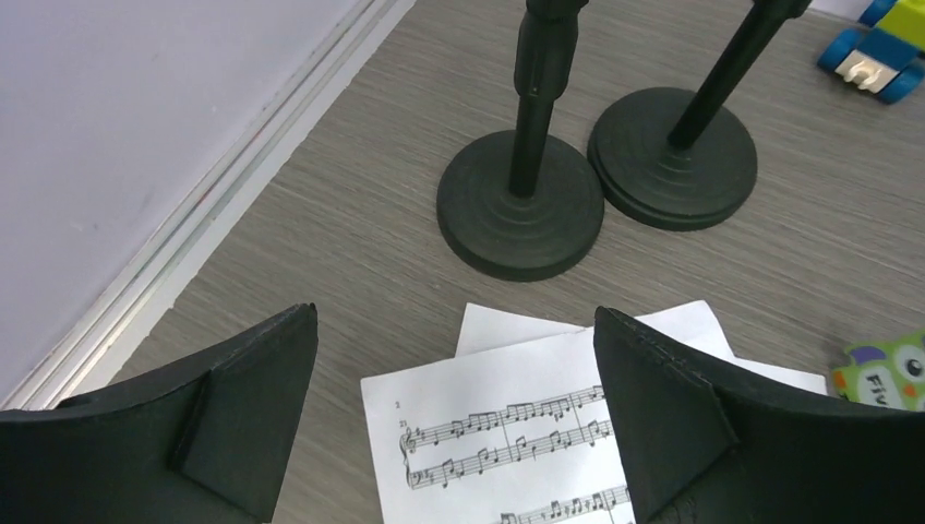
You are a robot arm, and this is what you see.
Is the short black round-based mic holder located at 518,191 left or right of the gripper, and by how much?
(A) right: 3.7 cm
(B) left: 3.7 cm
(A)
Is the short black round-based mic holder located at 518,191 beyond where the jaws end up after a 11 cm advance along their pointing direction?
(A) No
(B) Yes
(B)
